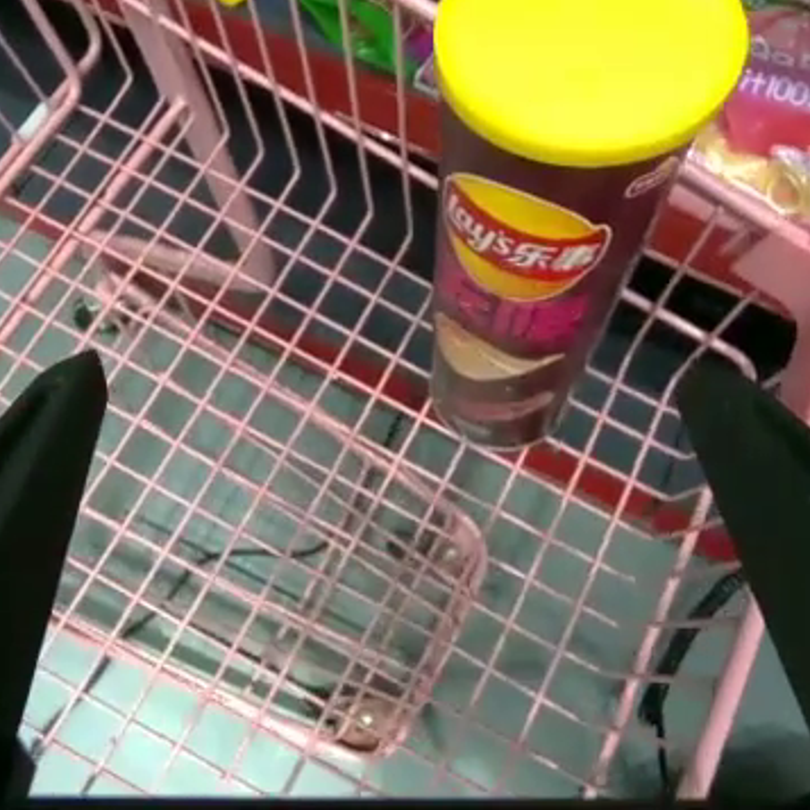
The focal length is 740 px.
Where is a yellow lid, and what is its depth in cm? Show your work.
Pixel: (586, 76)
Endpoints: (441, 80), (736, 80)
Apparent size = 736 − 441 = 295 px
Actual size ≈ 6.0 cm
Distance from the camera = focal length × actual size / apparent size = 740 × 6.0 / 295 = 15.1 cm
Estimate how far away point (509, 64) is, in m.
0.152
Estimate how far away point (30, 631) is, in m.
0.091
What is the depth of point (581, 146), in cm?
15.0
